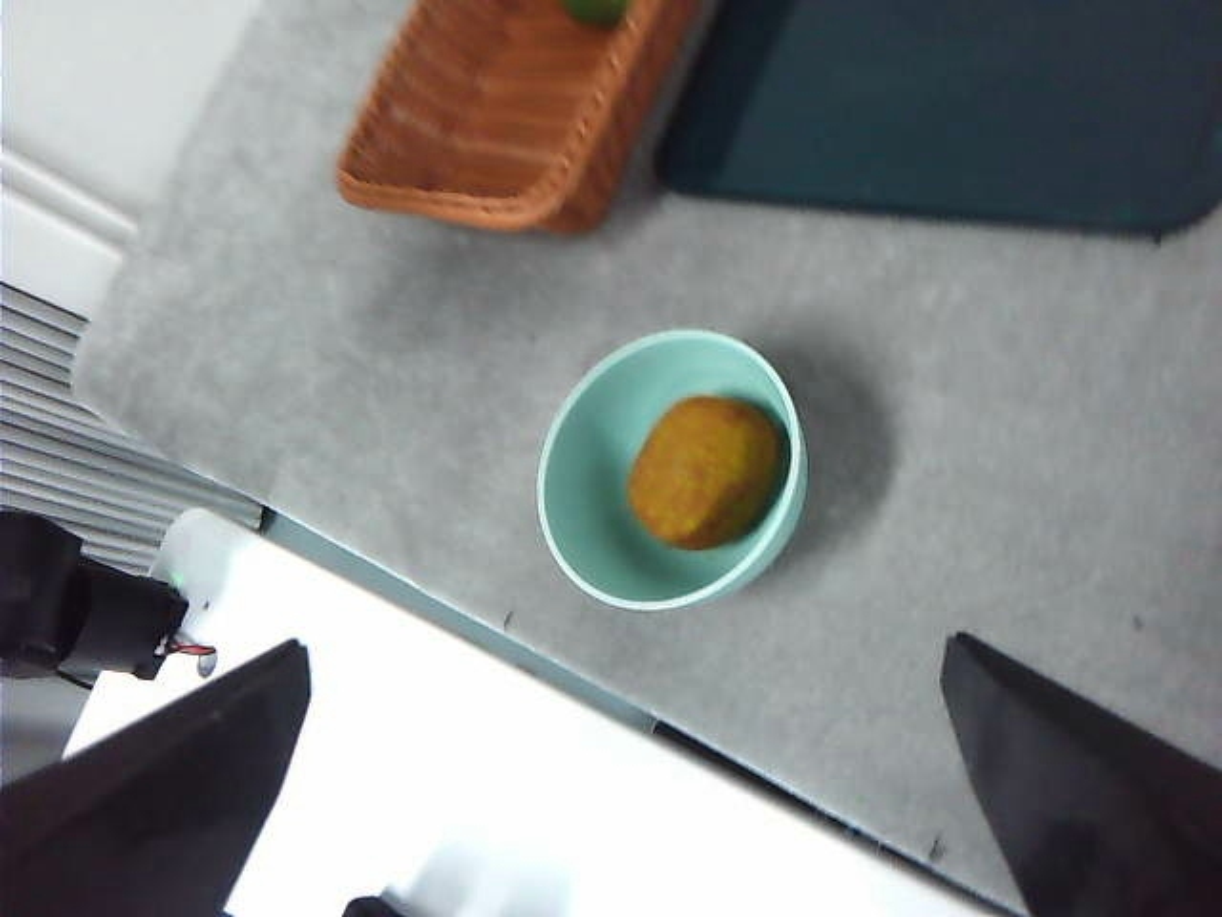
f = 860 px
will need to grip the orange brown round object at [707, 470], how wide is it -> The physical width of the orange brown round object at [707, 470] comes out to 58 millimeters.
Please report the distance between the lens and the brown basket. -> The range from the camera to the brown basket is 545 millimeters.
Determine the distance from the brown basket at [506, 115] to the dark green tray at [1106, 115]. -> Measured in 3D, the distance from the brown basket at [506, 115] to the dark green tray at [1106, 115] is 340 millimeters.
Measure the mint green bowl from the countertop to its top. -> As it sits, the mint green bowl is 56 millimeters tall.
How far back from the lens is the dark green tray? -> From the lens, the dark green tray is about 356 millimeters away.
